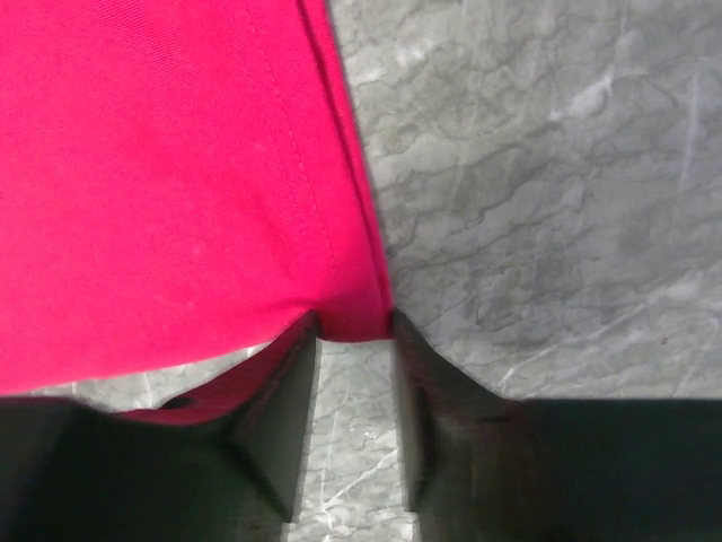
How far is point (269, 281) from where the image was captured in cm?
14.6

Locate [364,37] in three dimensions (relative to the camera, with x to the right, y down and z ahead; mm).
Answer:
(-1, -61, 117)

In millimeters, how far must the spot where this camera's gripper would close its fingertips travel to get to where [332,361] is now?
21

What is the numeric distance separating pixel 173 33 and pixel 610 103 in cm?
11.8

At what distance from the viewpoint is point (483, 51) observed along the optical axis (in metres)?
0.115

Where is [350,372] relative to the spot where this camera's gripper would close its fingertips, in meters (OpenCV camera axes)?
(-0.002, 0.019, 0.012)

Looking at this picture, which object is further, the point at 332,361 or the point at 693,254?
the point at 332,361

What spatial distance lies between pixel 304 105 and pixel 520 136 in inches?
2.38

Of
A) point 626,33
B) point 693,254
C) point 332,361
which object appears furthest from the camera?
point 332,361

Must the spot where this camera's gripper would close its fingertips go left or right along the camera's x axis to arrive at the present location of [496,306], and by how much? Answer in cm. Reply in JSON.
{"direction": "right", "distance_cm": 4.6}

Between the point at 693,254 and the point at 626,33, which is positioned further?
the point at 693,254

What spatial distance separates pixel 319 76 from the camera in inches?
4.67

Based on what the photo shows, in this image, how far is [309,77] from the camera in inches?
4.68

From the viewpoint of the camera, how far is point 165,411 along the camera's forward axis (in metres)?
0.067

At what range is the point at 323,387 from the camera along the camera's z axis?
0.544ft

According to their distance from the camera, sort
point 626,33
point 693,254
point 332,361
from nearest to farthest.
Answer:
1. point 626,33
2. point 693,254
3. point 332,361

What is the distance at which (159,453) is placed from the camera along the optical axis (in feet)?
0.150

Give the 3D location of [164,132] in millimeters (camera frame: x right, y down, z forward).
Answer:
(-60, -40, 129)

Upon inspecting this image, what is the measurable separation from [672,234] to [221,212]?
0.135m

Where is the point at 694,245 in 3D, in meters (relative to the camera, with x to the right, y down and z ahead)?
(0.095, -0.007, 0.128)

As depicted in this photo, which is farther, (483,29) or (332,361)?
(332,361)

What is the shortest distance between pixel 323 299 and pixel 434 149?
0.059 meters

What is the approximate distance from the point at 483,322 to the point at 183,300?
10.2 cm

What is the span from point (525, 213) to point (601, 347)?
0.054 metres

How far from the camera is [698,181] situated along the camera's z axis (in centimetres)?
12.1

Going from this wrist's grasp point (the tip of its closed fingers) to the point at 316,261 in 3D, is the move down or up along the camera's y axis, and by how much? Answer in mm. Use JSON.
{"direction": "up", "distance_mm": 21}

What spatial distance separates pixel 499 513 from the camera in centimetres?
3.7
